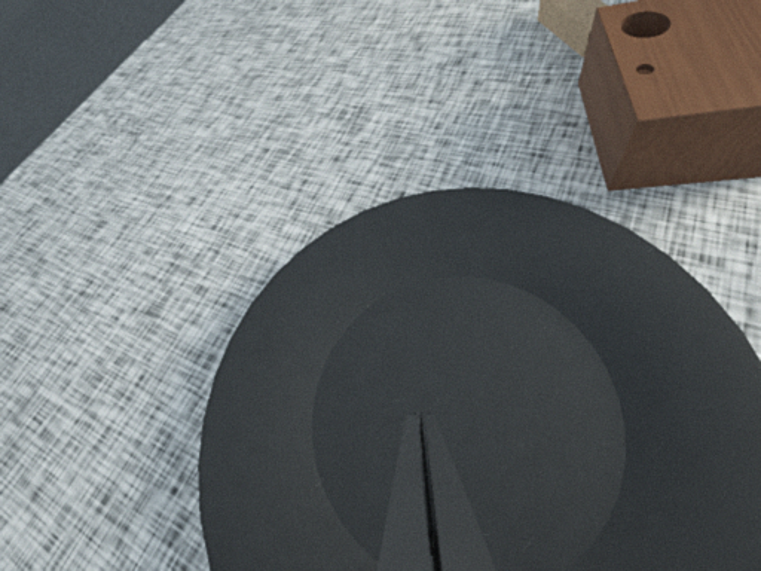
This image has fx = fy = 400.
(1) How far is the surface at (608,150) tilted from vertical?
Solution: ~0°.
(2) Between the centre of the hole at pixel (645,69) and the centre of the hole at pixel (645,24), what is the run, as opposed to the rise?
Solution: ~36mm.
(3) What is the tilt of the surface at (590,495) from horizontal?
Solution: ~0°.
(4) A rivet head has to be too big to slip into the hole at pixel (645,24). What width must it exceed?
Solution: ~23mm.
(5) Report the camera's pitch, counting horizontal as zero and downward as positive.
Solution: ~59°.
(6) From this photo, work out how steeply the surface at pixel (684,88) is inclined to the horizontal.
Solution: ~0°.
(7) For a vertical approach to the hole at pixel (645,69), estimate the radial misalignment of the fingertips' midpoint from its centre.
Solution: ~202mm.
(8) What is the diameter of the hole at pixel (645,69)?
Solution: ~8mm.
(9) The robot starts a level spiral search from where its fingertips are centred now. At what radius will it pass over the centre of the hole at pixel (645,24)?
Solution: ~236mm.
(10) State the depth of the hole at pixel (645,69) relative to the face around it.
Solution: ~3mm.
